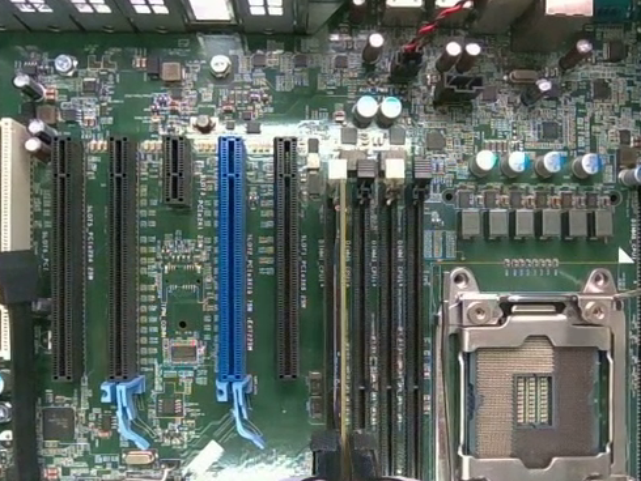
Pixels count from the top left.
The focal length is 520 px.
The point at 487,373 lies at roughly 195mm from the camera.
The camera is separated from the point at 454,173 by 203mm.
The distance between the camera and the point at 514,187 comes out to 203mm.
